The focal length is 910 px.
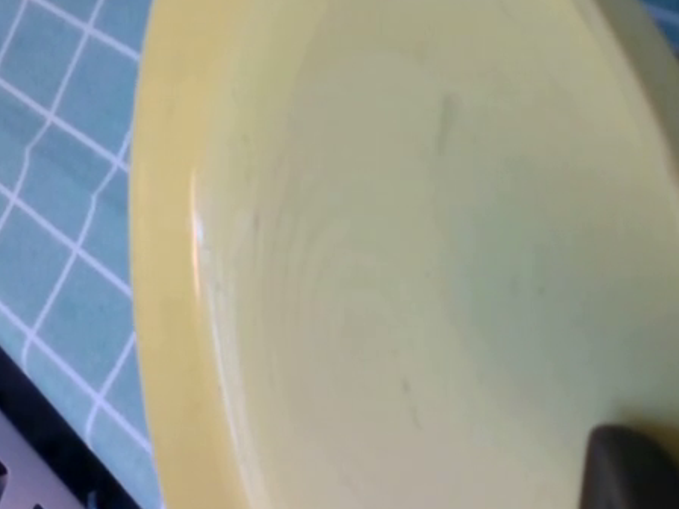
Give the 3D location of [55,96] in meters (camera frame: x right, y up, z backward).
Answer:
(-0.127, 0.071, -0.406)

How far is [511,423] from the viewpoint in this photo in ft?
0.546

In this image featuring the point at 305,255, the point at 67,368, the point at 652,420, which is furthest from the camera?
the point at 67,368

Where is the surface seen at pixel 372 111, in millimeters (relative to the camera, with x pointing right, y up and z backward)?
(7, 30, -189)

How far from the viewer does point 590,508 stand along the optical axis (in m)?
0.110

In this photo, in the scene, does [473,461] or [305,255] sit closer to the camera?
[473,461]

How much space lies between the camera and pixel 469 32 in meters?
0.160

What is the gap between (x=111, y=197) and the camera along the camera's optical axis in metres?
0.376

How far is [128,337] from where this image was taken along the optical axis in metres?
0.363

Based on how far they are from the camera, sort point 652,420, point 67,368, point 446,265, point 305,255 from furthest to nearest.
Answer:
point 67,368 > point 305,255 > point 446,265 > point 652,420

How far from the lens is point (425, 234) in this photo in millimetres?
181

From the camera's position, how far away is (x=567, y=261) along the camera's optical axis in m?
0.148

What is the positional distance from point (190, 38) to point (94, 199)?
0.560 feet

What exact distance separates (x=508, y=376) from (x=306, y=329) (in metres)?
0.070

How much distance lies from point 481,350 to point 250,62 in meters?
0.094

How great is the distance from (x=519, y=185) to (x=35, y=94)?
314 mm

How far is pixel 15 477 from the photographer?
52.8 centimetres

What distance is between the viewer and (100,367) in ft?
1.209

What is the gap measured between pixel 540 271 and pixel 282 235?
3.36 inches

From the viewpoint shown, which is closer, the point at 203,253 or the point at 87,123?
the point at 203,253

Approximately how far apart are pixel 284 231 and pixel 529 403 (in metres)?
0.085

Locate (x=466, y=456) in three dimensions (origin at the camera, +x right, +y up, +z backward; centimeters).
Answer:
(2.5, -3.9, -18.0)

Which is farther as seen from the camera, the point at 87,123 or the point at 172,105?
the point at 87,123
